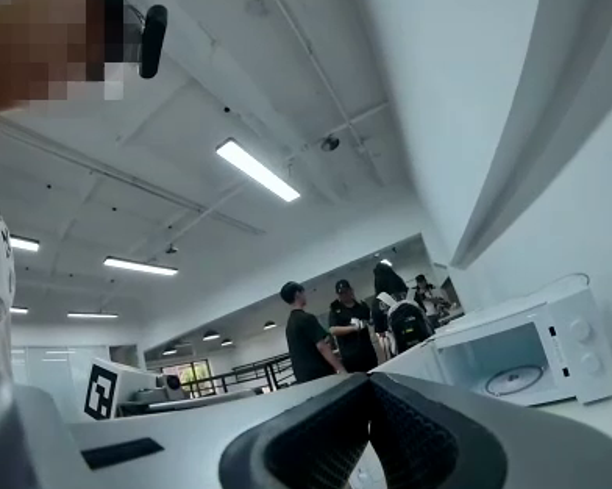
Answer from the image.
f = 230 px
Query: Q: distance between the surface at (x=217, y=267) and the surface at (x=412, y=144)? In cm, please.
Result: Approximately 444 cm.
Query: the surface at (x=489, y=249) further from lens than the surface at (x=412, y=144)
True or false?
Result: False.
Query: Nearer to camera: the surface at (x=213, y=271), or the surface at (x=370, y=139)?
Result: The surface at (x=370, y=139).
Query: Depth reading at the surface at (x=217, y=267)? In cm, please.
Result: Approximately 508 cm.
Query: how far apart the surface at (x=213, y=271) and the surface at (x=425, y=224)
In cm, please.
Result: Approximately 430 cm.
